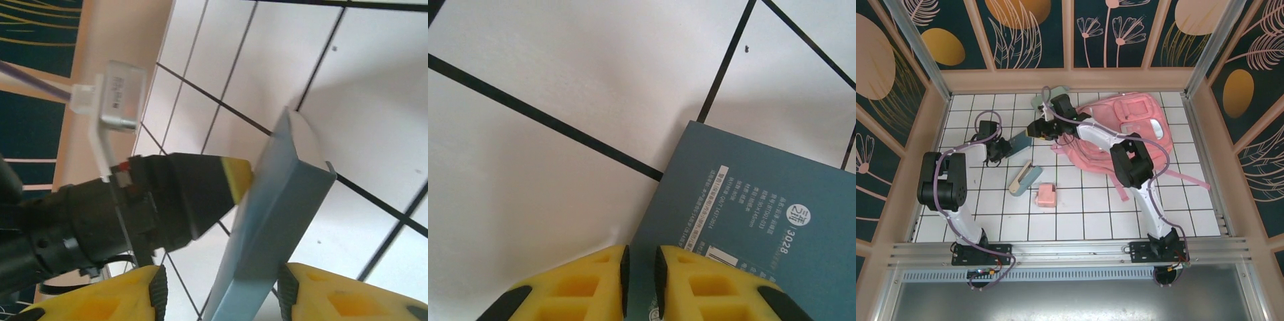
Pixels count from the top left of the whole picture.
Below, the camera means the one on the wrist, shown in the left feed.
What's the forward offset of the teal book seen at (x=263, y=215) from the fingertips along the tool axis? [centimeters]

0.5

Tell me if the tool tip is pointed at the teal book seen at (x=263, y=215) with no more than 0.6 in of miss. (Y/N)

N.

